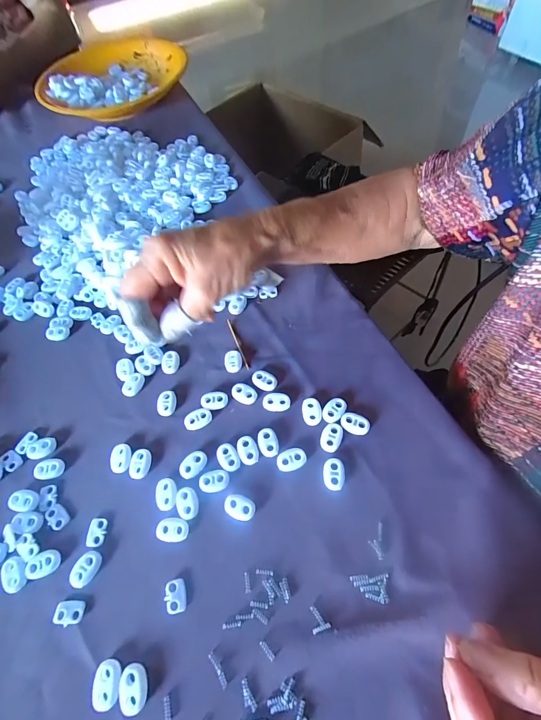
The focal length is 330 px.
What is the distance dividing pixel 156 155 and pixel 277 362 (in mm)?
351

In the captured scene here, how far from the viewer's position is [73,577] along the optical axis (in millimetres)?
224

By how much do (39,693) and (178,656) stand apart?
8.5cm

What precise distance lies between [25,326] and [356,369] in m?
0.33

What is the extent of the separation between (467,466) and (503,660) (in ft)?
0.36

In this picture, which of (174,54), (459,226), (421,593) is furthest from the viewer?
(174,54)

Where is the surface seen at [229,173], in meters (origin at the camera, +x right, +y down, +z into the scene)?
(-0.054, -0.246, 0.439)

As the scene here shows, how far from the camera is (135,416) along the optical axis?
283mm

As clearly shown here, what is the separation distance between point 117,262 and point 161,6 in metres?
2.55

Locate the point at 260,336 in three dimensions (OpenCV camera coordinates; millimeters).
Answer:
(-10, -23, 318)

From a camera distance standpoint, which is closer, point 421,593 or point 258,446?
point 421,593

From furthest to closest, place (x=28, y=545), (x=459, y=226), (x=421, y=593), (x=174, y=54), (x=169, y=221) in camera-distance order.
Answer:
1. (x=174, y=54)
2. (x=169, y=221)
3. (x=459, y=226)
4. (x=28, y=545)
5. (x=421, y=593)

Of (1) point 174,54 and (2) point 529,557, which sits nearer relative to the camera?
(2) point 529,557

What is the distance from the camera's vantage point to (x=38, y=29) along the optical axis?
585mm

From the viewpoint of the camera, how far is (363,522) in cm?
23.2

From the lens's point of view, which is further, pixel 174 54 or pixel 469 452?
pixel 174 54

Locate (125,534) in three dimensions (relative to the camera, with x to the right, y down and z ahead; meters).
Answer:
(-0.105, 0.126, 0.241)

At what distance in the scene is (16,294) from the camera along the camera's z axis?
0.35 meters

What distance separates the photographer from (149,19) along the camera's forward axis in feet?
6.52

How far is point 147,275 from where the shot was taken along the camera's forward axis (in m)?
0.23

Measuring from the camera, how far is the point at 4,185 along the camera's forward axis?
1.514 feet

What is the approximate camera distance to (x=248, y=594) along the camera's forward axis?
21.8 cm

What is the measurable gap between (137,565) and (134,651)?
0.05 m
